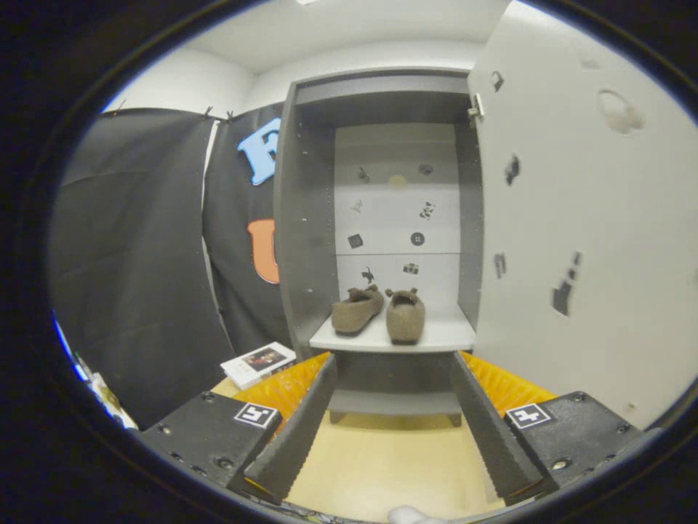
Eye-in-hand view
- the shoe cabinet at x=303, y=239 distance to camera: 19.5 inches
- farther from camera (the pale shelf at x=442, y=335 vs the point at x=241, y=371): The point at x=241, y=371
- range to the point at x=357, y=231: 26.8 inches
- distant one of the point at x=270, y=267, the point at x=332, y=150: The point at x=270, y=267
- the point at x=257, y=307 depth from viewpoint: 43.2 inches
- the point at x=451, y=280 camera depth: 25.1 inches
